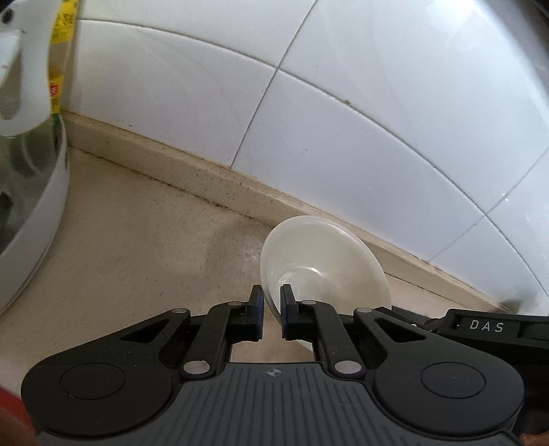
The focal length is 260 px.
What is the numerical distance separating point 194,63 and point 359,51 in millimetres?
150

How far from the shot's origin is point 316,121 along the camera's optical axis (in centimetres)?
23.1

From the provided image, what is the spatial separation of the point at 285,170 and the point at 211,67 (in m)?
0.136

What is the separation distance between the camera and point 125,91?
212 millimetres

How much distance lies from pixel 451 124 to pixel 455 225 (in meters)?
0.160

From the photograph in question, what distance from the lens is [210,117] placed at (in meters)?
0.236

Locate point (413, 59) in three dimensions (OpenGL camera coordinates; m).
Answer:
(0.125, 0.156, -0.165)

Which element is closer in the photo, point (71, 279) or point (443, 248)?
point (71, 279)

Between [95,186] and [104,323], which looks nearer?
[104,323]

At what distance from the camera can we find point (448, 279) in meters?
0.373

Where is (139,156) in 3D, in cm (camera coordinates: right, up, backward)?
(-15.6, 8.8, -25.9)

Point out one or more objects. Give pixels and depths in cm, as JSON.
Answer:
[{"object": "counter", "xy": [137, 240], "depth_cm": 22.8}, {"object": "white bowl", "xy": [323, 261], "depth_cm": 21.4}]

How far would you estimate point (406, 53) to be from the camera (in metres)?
0.163

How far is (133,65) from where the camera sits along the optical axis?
0.191m

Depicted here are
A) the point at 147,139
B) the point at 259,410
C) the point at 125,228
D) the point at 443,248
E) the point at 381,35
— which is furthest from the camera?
the point at 443,248

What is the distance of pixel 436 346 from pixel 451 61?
0.802 feet

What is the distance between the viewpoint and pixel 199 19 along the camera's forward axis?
0.525ft

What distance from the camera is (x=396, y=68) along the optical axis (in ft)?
0.578
